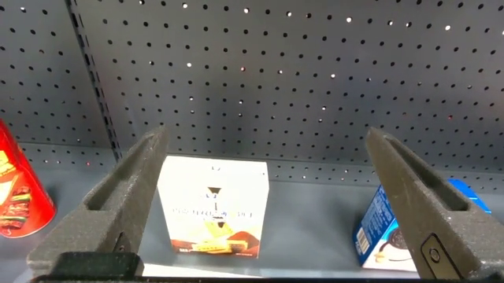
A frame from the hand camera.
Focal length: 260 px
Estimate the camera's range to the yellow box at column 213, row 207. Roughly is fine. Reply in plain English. In this image, the depth of the yellow box at column 213, row 207 is roughly 29 cm.
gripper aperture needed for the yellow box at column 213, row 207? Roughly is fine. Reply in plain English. The yellow box at column 213, row 207 is roughly 12 cm across.
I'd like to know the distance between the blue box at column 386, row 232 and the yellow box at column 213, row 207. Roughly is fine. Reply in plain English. The direct distance between the blue box at column 386, row 232 and the yellow box at column 213, row 207 works out to 22 cm.
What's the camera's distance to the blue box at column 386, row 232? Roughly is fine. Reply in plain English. The blue box at column 386, row 232 has a depth from the camera of 32 cm.
